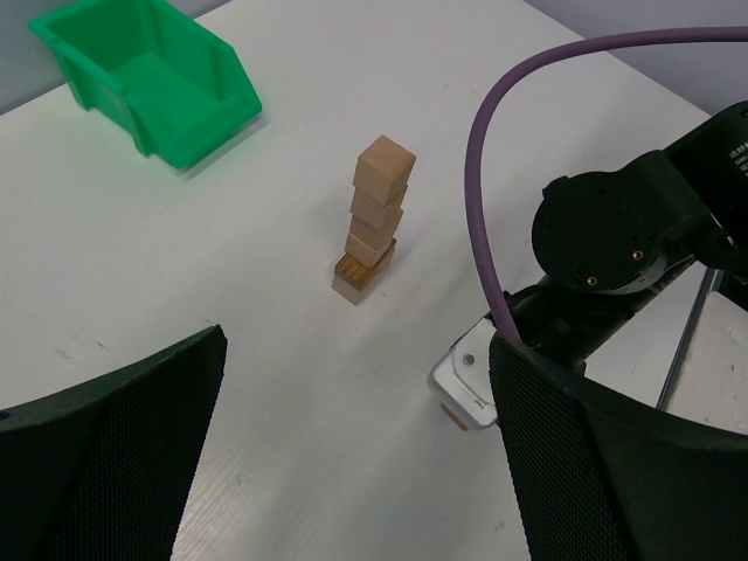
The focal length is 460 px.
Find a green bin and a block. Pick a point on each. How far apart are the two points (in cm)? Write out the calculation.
Green bin: at (142, 63), depth: about 52.0 cm
Block: at (386, 163), depth: about 30.7 cm
Gap in the image plane: about 32.3 cm
Depth gap = 52.0 - 30.7 = 21.3 cm
Total distance = sqrt(gap in the image plane^2 + depth gap^2) = sqrt(32.3^2 + 21.3^2) = 38.7 cm
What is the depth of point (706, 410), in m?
0.452
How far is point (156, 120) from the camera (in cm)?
41.5
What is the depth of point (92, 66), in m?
0.410
